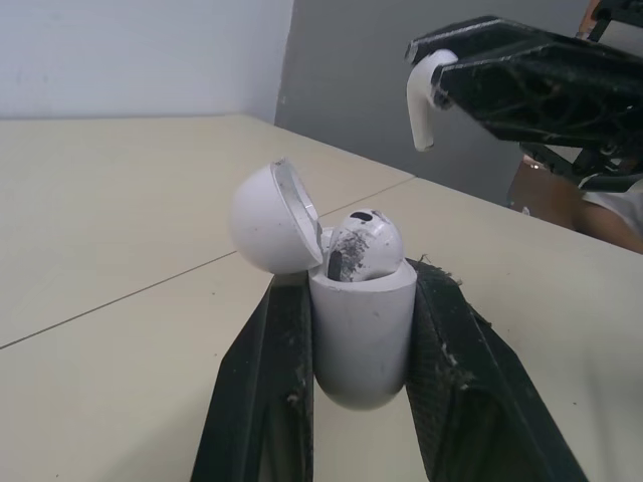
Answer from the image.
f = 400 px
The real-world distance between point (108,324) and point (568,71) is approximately 0.241 metres.
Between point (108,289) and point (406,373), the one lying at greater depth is point (108,289).
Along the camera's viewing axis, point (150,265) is 0.285 metres out.
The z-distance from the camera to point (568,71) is 0.086 metres.
